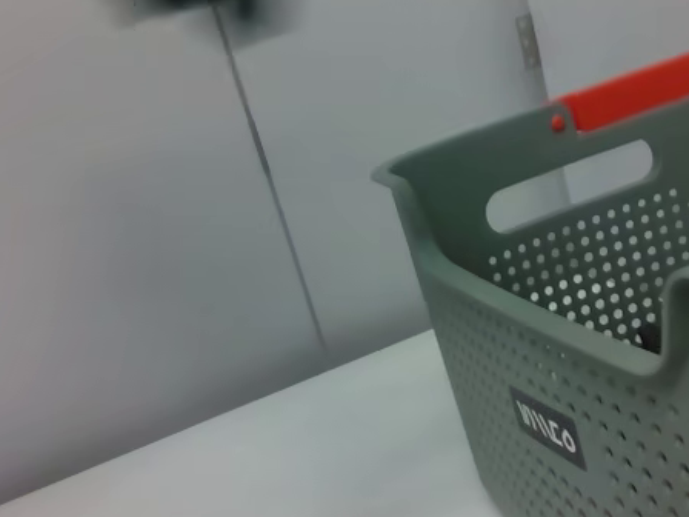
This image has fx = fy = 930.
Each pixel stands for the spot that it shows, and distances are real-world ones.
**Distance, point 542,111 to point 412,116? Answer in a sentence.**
Measured point to point, point 542,111 and point 412,116 are 26.4 cm apart.

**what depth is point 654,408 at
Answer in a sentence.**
The range from the camera to point 654,408 is 27.7 cm.

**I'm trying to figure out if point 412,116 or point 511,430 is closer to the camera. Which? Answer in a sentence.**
Point 412,116 and point 511,430 differ in depth, and the closer of them is point 511,430.

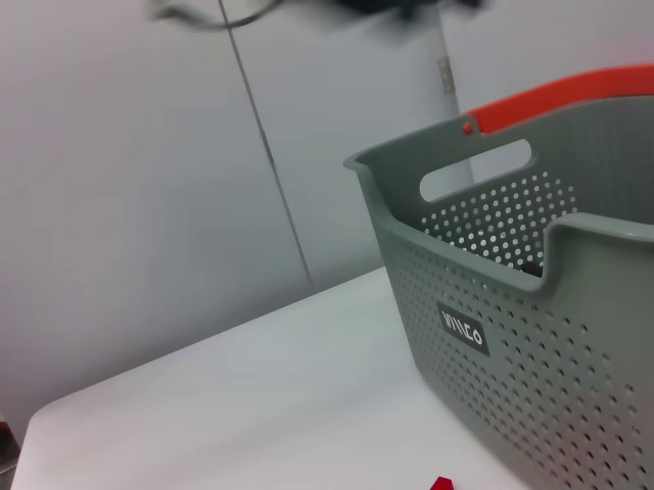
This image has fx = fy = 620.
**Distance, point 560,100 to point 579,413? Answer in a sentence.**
Measured point to point, point 560,100 and point 579,413 are 34.1 cm apart.

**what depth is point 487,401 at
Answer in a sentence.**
The range from the camera to point 487,401 is 37.6 cm.

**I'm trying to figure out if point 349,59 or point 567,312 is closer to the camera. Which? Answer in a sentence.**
Point 349,59 and point 567,312 differ in depth, and the closer of them is point 567,312.

